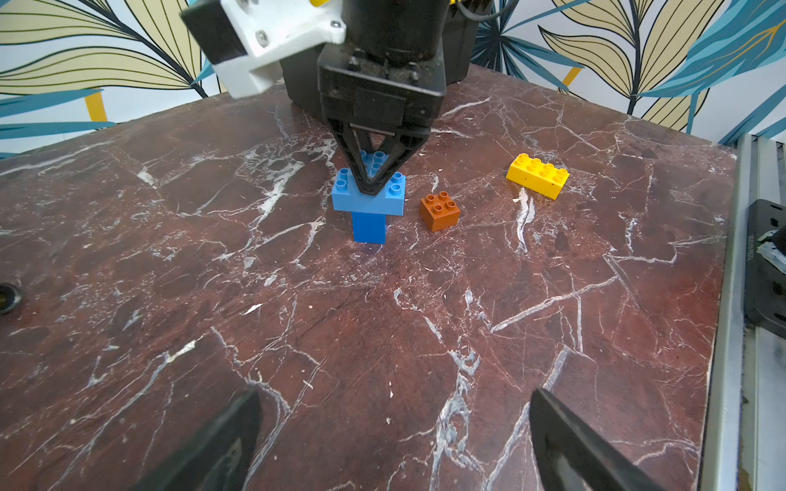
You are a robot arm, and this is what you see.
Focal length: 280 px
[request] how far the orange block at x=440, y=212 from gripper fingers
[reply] About 210 millimeters.
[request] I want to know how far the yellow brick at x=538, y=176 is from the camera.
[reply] About 332 millimeters.
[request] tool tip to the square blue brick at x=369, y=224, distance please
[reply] About 181 millimeters.
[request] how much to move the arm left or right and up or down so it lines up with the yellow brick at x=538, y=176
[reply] Right: 176 millimeters / up: 5 millimeters.
